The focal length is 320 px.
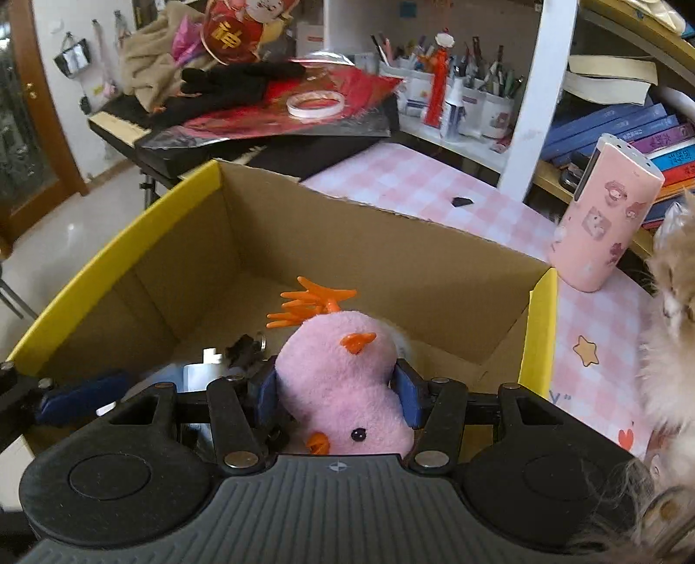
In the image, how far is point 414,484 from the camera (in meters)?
0.050

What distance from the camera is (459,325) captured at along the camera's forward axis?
0.203m

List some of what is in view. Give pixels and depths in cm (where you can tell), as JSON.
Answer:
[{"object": "cluttered keyboard", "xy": [130, 126], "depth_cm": 56.4}, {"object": "pink plush chick", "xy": [343, 382], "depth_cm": 11.0}, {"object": "cardboard box", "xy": [348, 260], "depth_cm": 21.4}, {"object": "checked tablecloth", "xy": [435, 187], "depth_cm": 39.4}, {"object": "long-haired cat", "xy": [673, 339]}, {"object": "pink cylindrical case", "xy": [608, 221], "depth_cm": 22.1}]

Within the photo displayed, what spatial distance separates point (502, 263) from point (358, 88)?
1.355ft

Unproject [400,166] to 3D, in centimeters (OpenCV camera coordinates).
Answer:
(9.0, -16.9, 42.3)

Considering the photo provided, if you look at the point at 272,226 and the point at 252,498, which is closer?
the point at 252,498

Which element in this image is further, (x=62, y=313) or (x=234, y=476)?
(x=62, y=313)

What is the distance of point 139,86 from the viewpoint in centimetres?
59.6

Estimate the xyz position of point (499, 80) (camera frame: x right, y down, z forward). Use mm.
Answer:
(295, -375, 441)

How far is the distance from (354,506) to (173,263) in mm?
206

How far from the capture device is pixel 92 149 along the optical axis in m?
1.597

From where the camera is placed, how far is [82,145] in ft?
5.002

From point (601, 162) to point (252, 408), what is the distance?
327 mm

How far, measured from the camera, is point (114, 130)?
57.5 centimetres

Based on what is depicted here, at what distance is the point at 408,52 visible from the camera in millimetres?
532

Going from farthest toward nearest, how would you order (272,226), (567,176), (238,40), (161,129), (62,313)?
(238,40)
(161,129)
(567,176)
(272,226)
(62,313)

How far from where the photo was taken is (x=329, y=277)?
233 millimetres

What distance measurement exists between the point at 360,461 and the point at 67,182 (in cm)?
259.3
